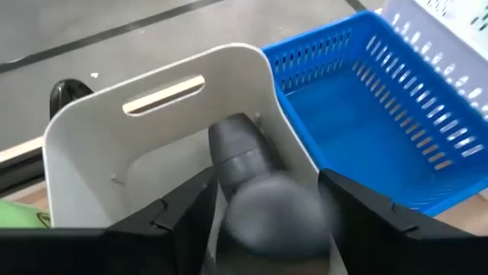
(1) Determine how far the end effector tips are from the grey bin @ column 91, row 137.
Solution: 12.2 cm.
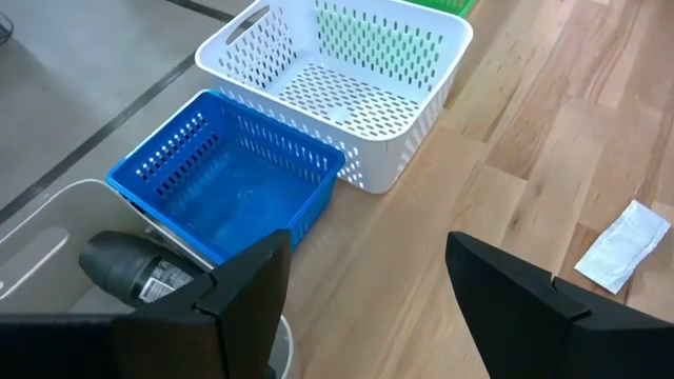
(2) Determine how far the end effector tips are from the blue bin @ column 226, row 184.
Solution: 23.3 cm.
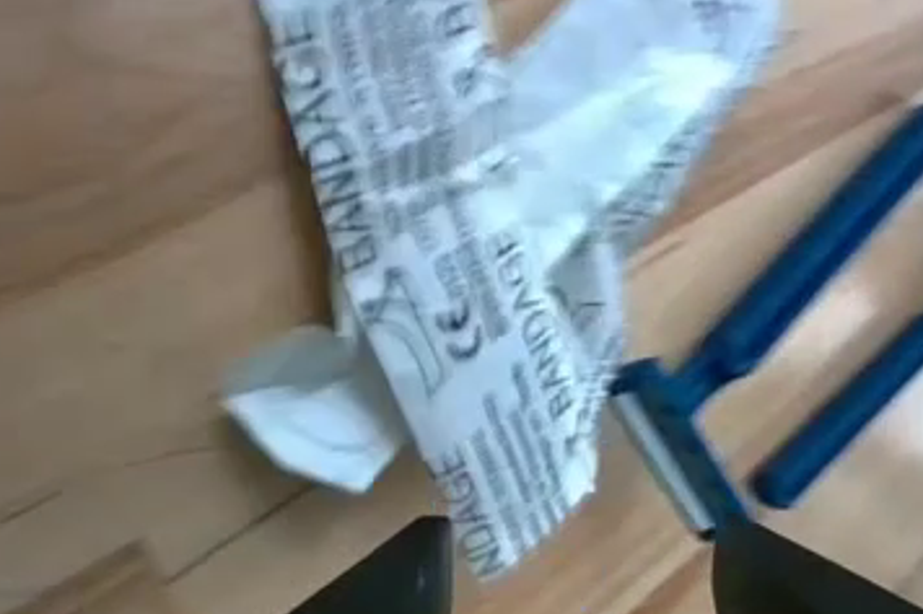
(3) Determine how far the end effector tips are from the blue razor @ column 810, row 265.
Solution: 8.5 cm.
